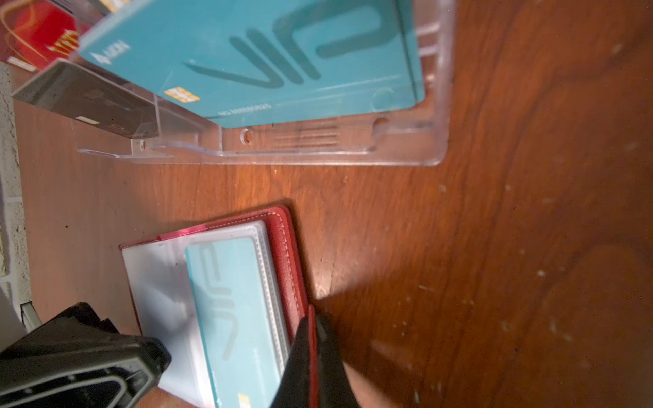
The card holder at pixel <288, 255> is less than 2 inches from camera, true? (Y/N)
N.
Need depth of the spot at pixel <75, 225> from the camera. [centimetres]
The depth is 25.5 centimetres.
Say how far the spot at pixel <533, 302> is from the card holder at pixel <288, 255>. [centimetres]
Approximately 7.8 centimetres.
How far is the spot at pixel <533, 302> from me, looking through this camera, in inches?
It's 2.4 inches away.
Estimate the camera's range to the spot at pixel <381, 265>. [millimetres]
Maybe 82 millimetres.
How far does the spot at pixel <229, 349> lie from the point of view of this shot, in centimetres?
Roughly 11.3 centimetres.
